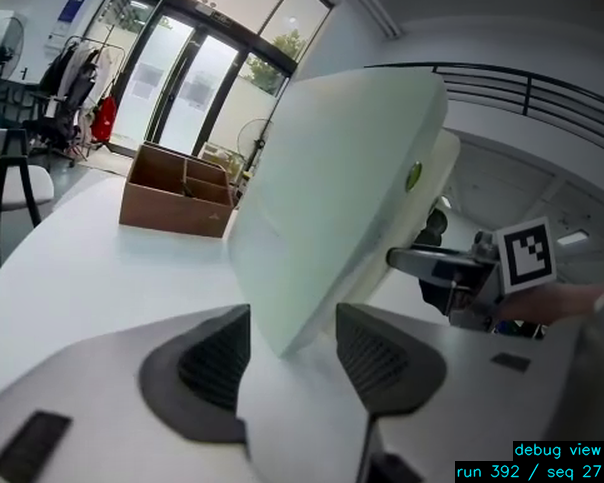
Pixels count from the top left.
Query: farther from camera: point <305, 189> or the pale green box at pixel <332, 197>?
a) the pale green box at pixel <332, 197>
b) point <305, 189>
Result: b)
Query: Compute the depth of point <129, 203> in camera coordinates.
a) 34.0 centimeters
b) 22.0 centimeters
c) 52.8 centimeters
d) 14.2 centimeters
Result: b)
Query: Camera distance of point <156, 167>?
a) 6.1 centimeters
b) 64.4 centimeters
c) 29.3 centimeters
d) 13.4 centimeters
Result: c)
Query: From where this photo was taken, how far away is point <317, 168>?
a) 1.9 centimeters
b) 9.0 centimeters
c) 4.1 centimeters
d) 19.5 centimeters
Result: d)
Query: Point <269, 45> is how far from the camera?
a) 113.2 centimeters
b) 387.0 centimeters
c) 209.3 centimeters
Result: c)
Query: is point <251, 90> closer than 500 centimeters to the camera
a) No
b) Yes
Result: b)
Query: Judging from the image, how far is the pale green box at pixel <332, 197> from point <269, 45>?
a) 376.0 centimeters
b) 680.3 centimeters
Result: a)
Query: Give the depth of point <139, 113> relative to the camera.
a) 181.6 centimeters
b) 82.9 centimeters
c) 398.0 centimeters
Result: a)
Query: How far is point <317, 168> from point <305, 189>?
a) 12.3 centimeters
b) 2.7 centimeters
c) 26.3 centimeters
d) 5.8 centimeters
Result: b)
